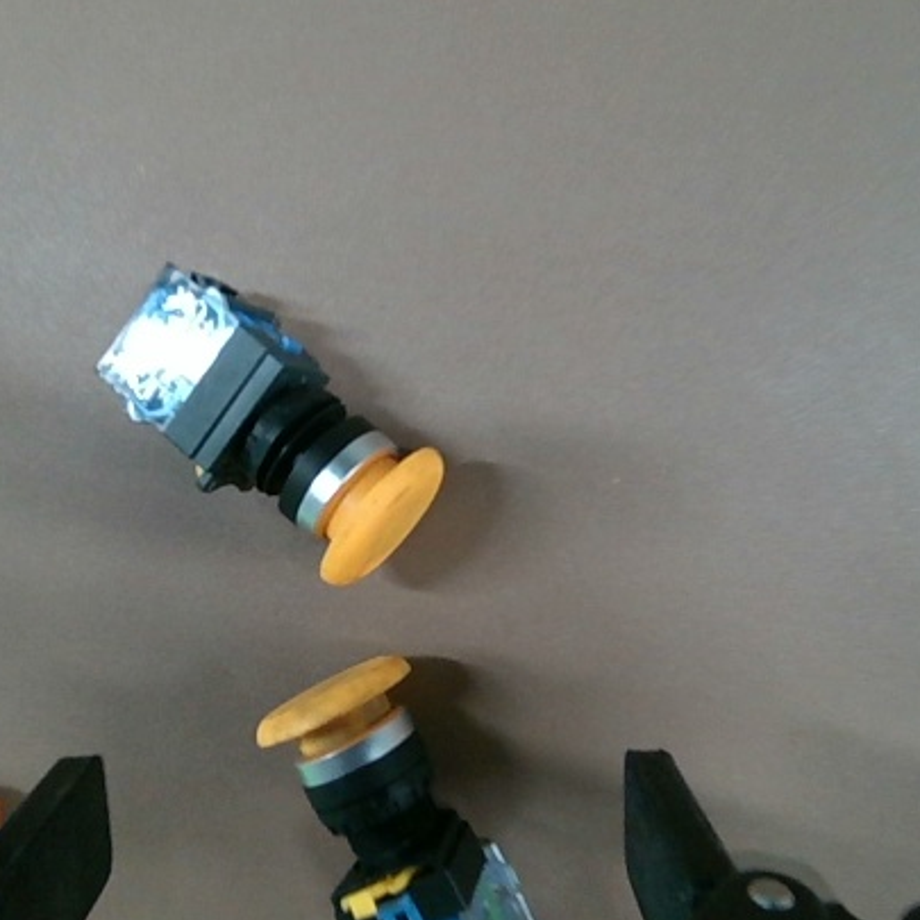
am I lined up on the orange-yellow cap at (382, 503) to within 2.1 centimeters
nope
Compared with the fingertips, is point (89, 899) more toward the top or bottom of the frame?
bottom
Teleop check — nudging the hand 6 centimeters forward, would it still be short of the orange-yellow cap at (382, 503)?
nope
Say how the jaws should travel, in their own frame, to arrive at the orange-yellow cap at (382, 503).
right 0.2 centimeters, up 4.6 centimeters, forward 2.5 centimeters
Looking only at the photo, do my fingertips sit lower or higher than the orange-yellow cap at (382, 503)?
lower
